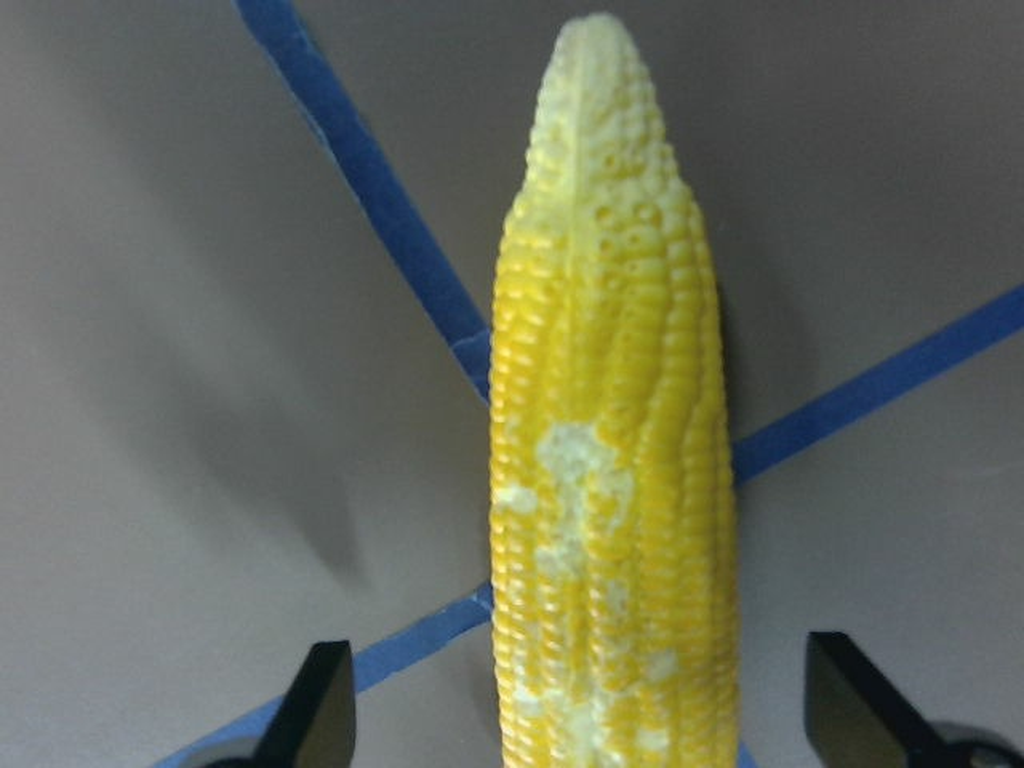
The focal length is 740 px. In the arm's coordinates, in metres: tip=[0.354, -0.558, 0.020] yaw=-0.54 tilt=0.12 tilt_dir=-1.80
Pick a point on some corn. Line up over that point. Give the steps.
Corn: pixel (613, 527)
Where the gripper would land: (573, 653)
Gap right in the picture: about 0.006 m
Gap up in the picture: about 0.037 m
Picture right, in the arm's axes = (cos(yaw), sin(yaw)) = (cos(-0.54), sin(-0.54)) = (0.858, -0.514)
Picture up, in the arm's axes = (-sin(yaw), cos(yaw)) = (0.514, 0.858)
Move = gap right * picture right + gap up * picture up = 0.006 * (0.858, -0.514) + 0.037 * (0.514, 0.858) = (0.024, 0.029) m
New position = tip + move = (0.354, -0.558) + (0.024, 0.029) = (0.378, -0.529) m
Distance to move = sqrt(0.024^2 + 0.029^2) = 0.038 m
Lined up already (within 0.02 m)? 0.038 >= 0.02, so no
